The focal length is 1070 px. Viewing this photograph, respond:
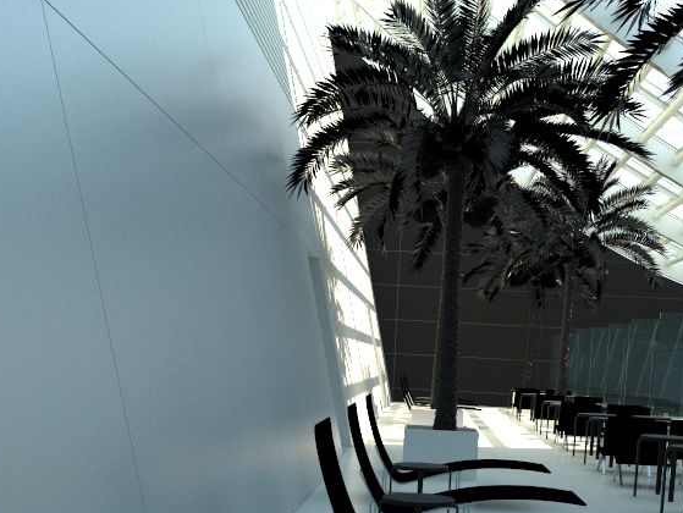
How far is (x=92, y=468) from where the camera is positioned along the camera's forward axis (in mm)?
4734

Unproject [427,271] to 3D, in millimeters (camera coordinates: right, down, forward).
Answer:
(3095, 559, 39406)

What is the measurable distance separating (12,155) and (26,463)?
1.36 metres

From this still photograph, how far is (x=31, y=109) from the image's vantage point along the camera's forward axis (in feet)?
16.7

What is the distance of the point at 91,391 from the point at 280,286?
778 cm

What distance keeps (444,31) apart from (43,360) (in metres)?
10.5

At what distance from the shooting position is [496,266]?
35.4 metres

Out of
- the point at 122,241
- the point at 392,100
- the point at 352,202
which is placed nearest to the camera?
the point at 122,241

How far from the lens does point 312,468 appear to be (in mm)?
12395

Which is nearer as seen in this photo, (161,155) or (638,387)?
(161,155)

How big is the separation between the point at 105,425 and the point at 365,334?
2450cm

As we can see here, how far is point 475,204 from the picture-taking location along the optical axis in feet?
69.0

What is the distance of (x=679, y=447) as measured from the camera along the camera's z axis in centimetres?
1118

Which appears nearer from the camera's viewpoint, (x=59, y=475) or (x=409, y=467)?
(x=59, y=475)

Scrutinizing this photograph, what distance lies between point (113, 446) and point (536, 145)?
10.6m

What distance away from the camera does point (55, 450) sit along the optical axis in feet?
14.3

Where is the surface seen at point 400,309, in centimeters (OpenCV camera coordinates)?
(213, 191, 3937)

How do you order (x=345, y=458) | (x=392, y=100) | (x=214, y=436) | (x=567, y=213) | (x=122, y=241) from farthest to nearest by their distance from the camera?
(x=567, y=213), (x=345, y=458), (x=392, y=100), (x=214, y=436), (x=122, y=241)

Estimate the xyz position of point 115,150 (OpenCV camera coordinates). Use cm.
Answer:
(-128, -57, 643)

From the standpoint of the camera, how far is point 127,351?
18.8ft

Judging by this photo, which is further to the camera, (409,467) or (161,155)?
(409,467)

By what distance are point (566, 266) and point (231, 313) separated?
19754 mm

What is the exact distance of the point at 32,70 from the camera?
524 centimetres
